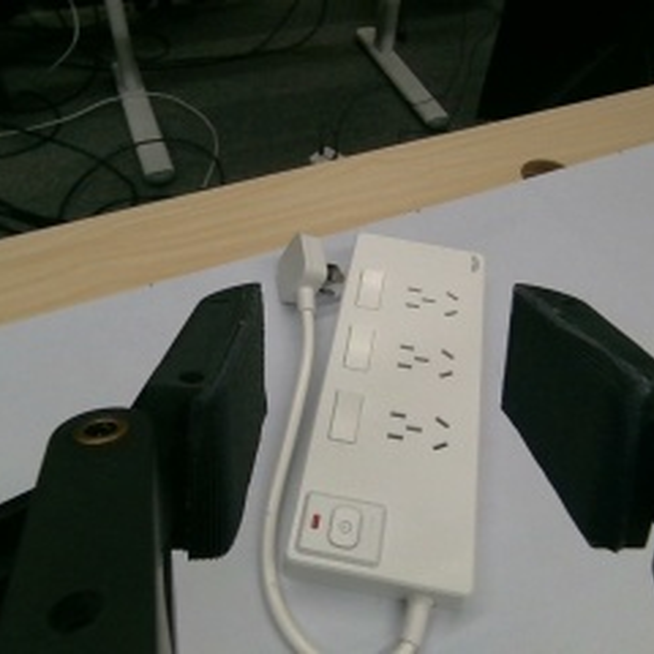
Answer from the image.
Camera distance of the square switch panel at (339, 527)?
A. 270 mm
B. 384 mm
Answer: A
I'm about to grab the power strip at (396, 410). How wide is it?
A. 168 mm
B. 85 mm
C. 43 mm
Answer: B
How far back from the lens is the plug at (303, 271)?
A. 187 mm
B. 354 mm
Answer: B
